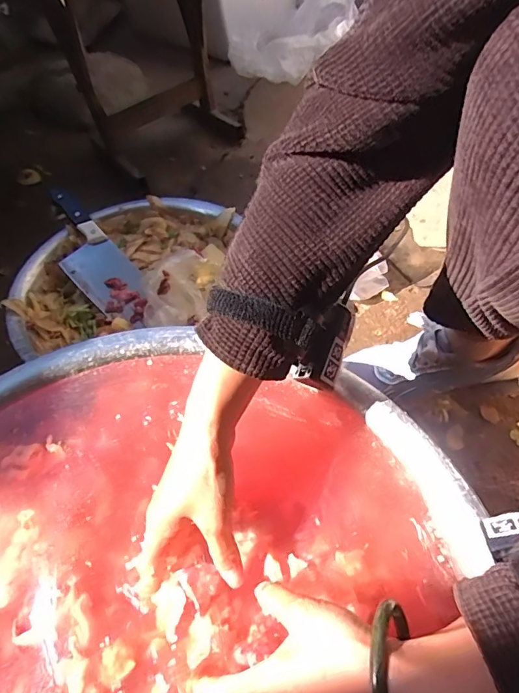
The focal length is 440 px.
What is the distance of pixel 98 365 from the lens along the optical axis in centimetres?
46.3

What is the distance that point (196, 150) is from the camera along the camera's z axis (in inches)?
39.88

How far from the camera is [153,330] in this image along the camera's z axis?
0.472 m

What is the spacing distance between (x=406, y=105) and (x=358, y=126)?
0.028 meters

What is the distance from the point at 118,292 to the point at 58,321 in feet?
0.313

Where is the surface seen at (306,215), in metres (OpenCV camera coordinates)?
(0.031, -0.087, 0.293)

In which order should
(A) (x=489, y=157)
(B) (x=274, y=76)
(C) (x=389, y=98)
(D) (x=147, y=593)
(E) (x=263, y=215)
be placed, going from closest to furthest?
(A) (x=489, y=157) → (C) (x=389, y=98) → (E) (x=263, y=215) → (D) (x=147, y=593) → (B) (x=274, y=76)

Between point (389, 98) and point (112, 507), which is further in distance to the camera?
point (112, 507)

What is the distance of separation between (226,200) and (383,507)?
0.745 m

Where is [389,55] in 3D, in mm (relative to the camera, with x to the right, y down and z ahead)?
(68, -152, 231)

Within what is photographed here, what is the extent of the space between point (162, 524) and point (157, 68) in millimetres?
1324

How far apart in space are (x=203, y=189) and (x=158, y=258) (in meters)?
0.339

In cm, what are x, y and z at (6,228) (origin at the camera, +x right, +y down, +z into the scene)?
(-50.3, -23.4, 87.8)

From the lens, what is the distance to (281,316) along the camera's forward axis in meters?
0.309

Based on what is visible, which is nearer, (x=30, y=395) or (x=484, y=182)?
(x=484, y=182)

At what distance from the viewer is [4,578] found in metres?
0.353

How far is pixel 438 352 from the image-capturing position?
509 mm

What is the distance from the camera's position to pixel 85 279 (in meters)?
0.671

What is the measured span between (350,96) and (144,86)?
1.198 metres

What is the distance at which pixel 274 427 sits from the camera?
43.4cm

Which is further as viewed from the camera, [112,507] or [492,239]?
[112,507]

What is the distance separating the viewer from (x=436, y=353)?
510 mm

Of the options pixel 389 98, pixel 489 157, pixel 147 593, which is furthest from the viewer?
pixel 147 593
